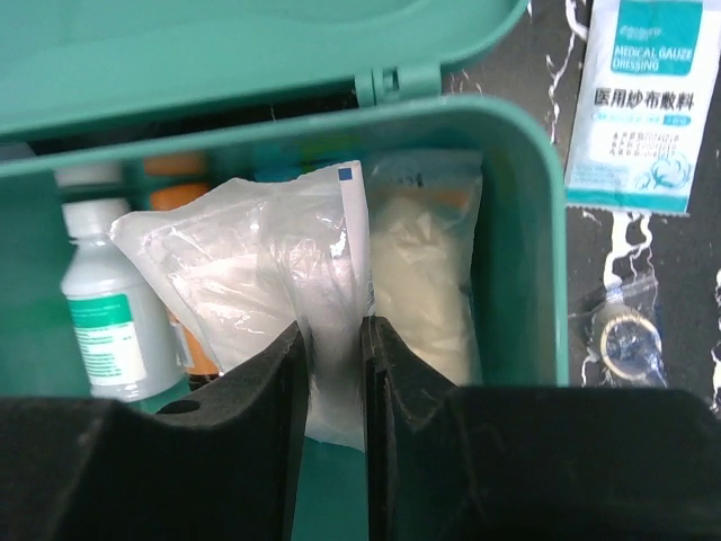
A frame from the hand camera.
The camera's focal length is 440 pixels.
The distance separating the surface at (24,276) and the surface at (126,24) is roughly 0.129 m.
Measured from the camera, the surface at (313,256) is 0.129 m away.
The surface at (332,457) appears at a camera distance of 0.230 m.
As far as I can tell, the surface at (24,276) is 0.197 m from the camera.
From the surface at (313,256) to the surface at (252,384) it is 0.052 m.
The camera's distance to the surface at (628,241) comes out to 0.221 m.
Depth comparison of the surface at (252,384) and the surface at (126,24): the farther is the surface at (126,24).
